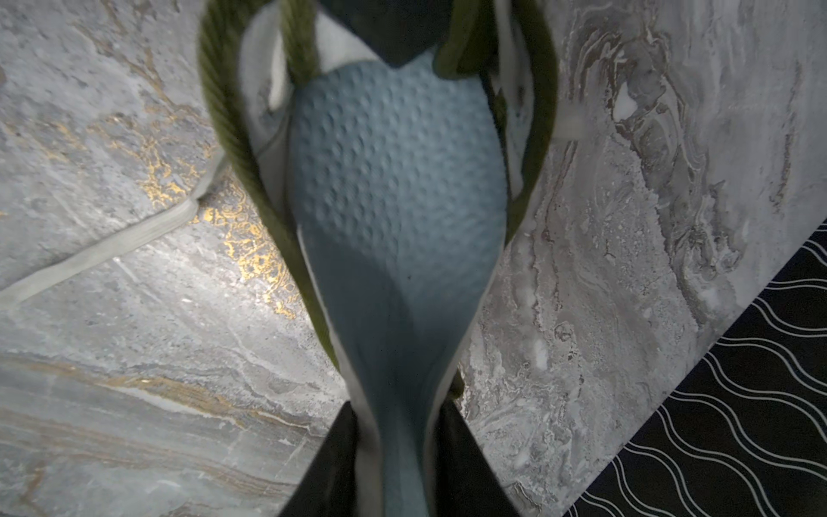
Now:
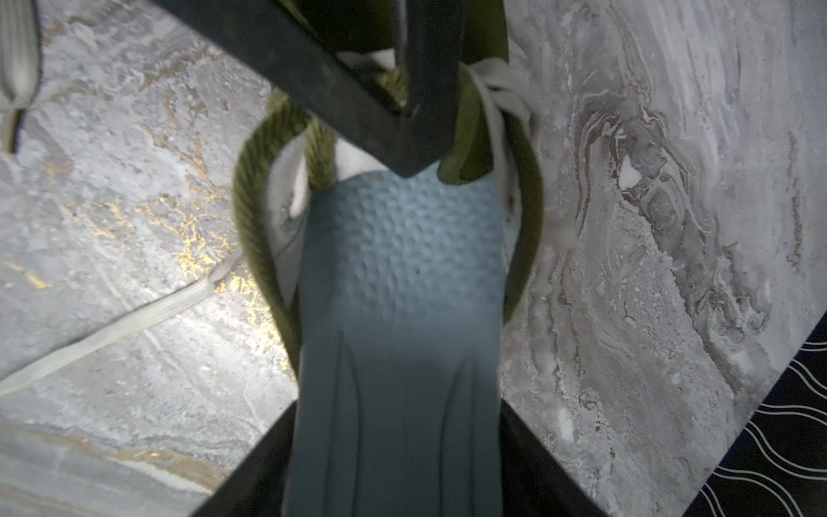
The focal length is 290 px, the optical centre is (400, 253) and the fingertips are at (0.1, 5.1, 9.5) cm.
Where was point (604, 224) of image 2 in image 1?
[594, 158]
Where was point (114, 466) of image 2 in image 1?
[106, 392]
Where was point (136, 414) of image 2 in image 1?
[121, 344]
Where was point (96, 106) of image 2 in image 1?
[20, 1]
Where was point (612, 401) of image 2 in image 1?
[586, 333]
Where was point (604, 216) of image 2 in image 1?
[595, 150]
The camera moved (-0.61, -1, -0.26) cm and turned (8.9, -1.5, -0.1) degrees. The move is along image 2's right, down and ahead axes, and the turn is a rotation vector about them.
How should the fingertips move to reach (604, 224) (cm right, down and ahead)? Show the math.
Same point in image 1: (594, 158)
Lens distortion: small, but non-square pixels can throw off triangulation
Depth: about 20.7 cm
Right of the camera: about 14.6 cm
Down from the camera: about -1.9 cm
Offset = (right, down, depth) - fingertips = (14.6, -1.9, 20.7) - (0.1, 5.1, 9.5) = (14.5, -7.0, 11.2) cm
Between the fingers? no
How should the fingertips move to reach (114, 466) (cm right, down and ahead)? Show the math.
Same point in image 1: (106, 392)
Lens distortion: small, but non-square pixels can throw off triangulation
Depth: about 14.7 cm
Right of the camera: about -14.5 cm
Down from the camera: about 10.2 cm
Offset = (right, down, depth) - fingertips = (-14.5, 10.2, 14.7) - (0.1, 5.1, 9.5) = (-14.6, 5.1, 5.2) cm
Between the fingers? no
